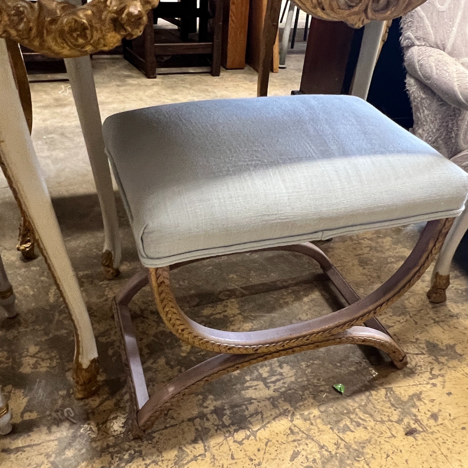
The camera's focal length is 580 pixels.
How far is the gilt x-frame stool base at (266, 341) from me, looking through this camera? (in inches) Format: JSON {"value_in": 35.4}
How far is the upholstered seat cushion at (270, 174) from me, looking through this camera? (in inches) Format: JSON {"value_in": 29.6}
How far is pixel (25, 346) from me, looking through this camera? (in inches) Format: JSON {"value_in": 40.3}
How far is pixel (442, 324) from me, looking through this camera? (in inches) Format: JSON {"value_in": 45.2}
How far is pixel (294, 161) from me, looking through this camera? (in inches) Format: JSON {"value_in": 30.5}
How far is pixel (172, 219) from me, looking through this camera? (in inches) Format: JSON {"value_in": 27.3}
